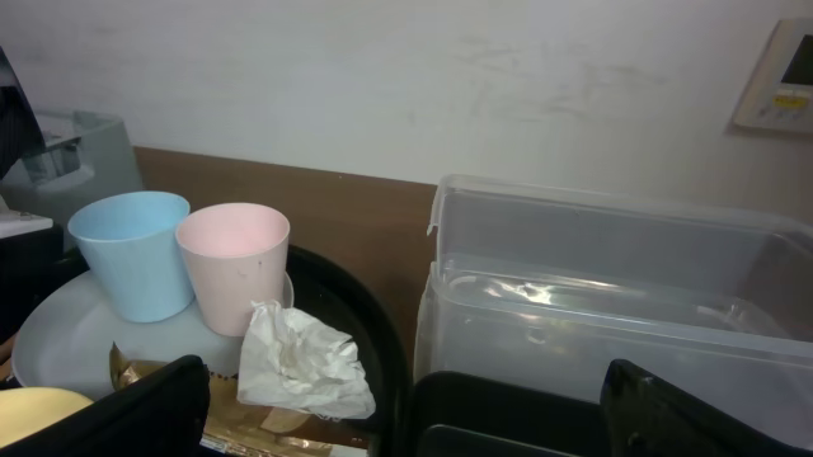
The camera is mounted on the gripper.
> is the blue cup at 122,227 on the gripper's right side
No.
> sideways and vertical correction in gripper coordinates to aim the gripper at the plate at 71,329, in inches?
It's 10 inches to the left and 5 inches down in the gripper's frame.
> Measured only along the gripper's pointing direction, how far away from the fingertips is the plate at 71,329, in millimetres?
Roughly 174 millimetres.
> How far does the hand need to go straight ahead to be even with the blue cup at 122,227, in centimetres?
21 centimetres or so.
